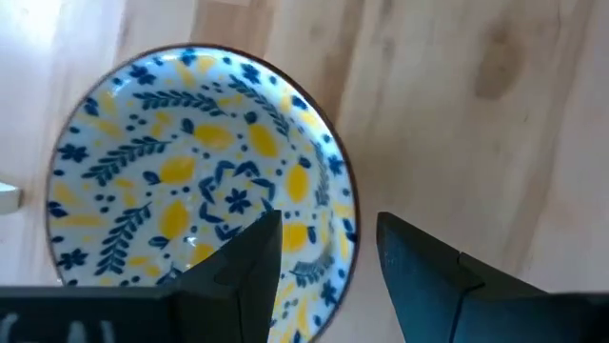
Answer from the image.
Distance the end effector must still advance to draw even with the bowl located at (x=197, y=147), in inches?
About 1.9 inches.

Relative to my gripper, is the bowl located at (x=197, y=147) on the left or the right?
Left!

